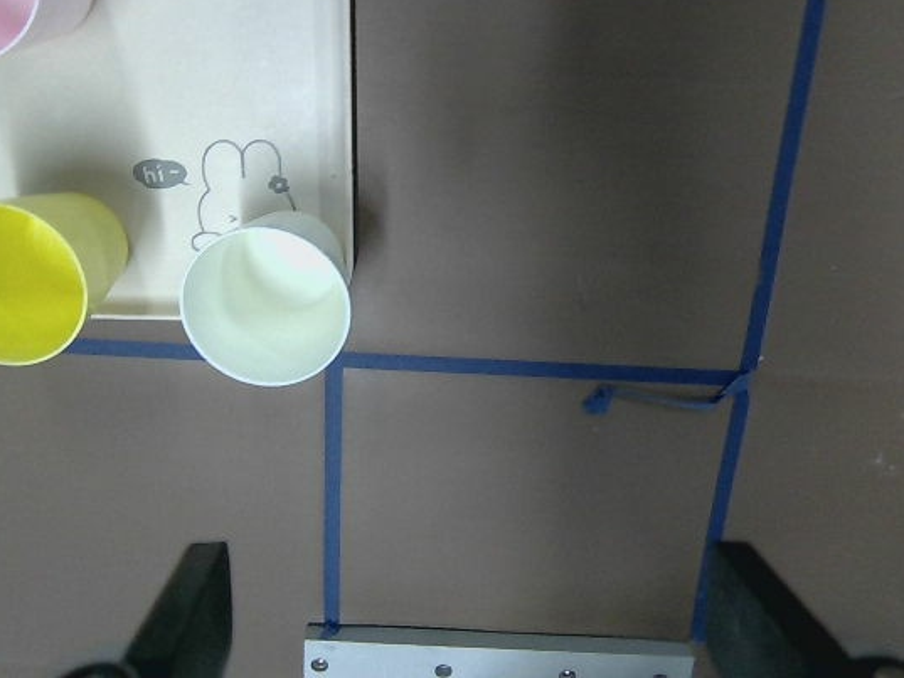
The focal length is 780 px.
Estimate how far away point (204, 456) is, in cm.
47.2
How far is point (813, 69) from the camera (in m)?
0.40
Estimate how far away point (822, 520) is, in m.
0.49
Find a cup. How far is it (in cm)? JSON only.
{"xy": [266, 298], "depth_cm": 43.8}
